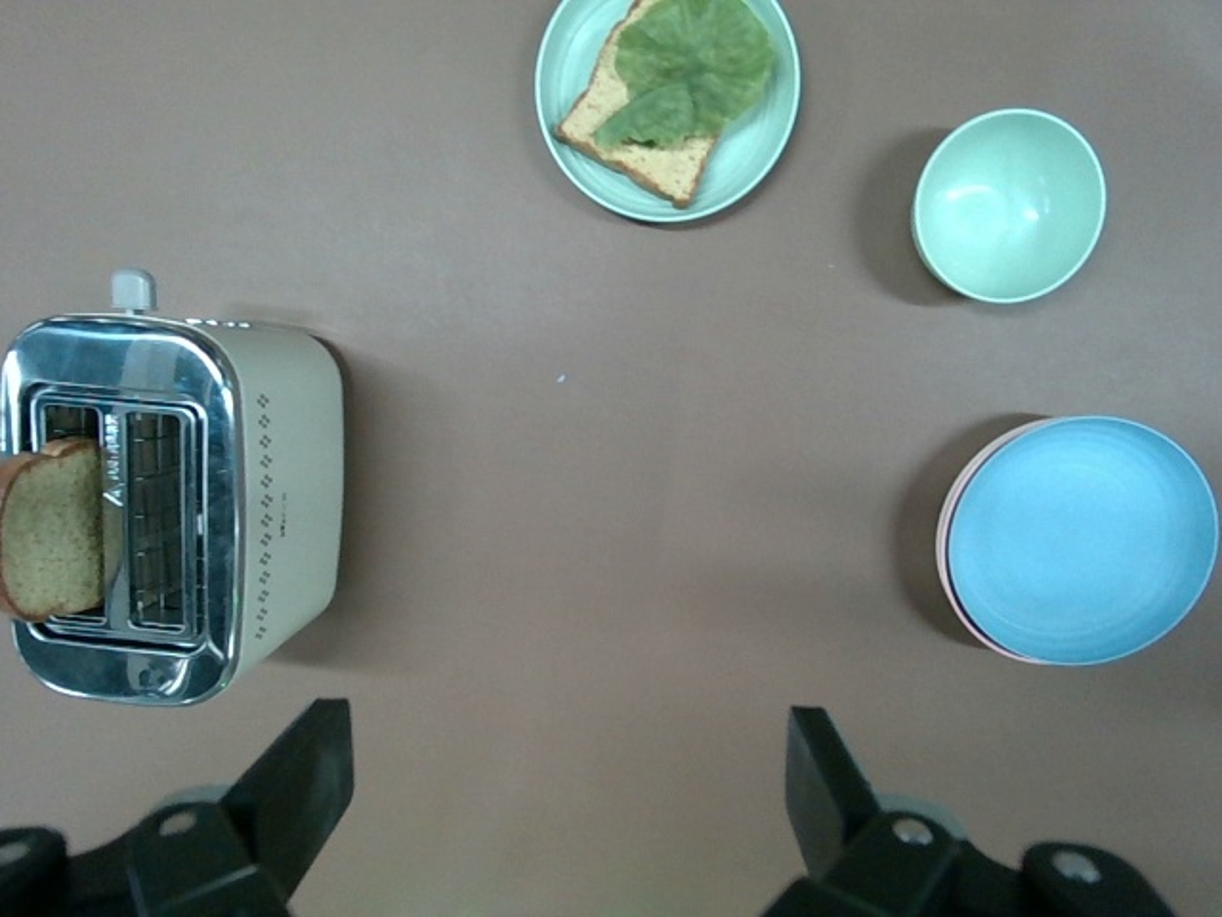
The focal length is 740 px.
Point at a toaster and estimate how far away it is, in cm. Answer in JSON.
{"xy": [214, 419], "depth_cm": 44.7}
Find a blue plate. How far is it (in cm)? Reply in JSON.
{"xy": [1083, 530], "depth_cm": 59.7}
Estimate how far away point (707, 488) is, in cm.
61.9
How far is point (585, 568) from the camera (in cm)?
63.2
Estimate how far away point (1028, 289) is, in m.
0.555
